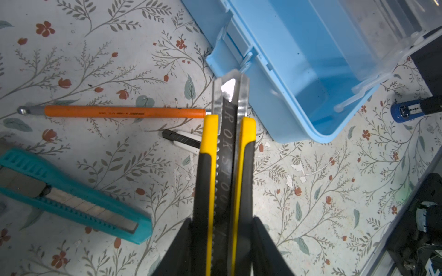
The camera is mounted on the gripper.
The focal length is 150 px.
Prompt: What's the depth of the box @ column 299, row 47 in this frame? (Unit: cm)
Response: 26.0 centimeters

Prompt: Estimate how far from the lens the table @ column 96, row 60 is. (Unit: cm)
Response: 17.7 centimeters

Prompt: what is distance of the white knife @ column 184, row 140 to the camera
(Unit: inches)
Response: 7.1 inches

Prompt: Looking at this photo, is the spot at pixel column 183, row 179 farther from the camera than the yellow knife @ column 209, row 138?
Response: yep

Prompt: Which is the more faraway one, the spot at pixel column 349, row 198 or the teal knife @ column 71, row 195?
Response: the spot at pixel column 349, row 198

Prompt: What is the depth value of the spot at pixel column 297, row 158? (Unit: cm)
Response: 23.2 centimeters

